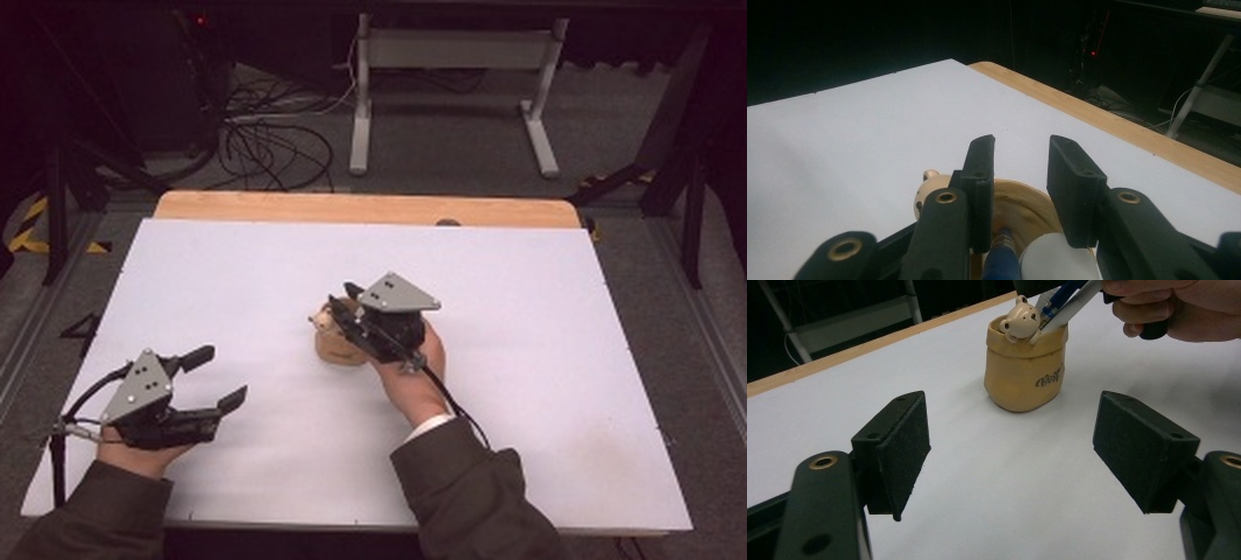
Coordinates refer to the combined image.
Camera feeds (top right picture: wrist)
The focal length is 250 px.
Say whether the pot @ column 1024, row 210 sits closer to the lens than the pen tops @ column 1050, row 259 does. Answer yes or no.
no
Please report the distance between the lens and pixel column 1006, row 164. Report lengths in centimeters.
about 27 centimeters
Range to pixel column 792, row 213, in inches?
about 8 inches
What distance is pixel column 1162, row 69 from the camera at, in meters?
about 1.47 meters
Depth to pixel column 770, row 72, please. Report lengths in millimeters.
about 802 millimeters
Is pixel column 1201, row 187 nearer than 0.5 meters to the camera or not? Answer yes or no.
yes
